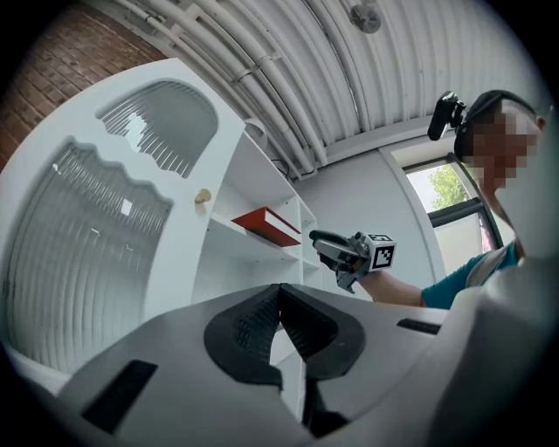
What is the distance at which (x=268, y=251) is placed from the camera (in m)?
0.394

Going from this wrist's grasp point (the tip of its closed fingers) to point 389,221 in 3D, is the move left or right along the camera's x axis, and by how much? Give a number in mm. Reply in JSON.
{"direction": "right", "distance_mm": 880}

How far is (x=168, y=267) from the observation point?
12.8cm

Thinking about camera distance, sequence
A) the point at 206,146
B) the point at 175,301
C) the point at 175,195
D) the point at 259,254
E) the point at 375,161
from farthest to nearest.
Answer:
the point at 375,161 → the point at 259,254 → the point at 206,146 → the point at 175,195 → the point at 175,301

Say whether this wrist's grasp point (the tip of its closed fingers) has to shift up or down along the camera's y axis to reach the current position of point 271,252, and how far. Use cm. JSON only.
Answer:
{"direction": "down", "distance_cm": 4.4}

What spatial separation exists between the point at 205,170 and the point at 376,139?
1635mm

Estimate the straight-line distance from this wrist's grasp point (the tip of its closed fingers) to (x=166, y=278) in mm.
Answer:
143

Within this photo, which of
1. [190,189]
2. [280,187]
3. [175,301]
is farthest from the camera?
[280,187]

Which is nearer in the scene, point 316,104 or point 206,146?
point 206,146

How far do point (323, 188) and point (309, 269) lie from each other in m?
0.939

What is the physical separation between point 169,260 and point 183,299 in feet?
0.171

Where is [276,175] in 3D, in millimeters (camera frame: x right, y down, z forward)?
(-6, -196, 540)

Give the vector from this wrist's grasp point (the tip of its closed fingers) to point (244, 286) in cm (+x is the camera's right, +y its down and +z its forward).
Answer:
(-15.3, 22.5, 41.4)

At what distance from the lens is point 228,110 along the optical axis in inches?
11.52

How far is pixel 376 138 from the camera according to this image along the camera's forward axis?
3.478ft

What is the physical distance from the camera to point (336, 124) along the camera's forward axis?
1187mm

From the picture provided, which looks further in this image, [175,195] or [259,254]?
[259,254]

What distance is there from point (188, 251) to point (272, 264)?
43.0 centimetres

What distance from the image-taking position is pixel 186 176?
0.178m

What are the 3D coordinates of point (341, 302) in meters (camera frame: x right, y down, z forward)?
(0.039, 0.050, 0.069)

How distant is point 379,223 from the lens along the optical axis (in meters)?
0.910

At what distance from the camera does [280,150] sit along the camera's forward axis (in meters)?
1.089

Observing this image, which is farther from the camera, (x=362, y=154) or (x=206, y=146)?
(x=362, y=154)

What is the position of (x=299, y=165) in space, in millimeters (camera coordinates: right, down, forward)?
(218, -586, 1285)

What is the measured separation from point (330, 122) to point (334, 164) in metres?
0.474

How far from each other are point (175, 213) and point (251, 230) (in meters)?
0.169

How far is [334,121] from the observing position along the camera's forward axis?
1.163 meters
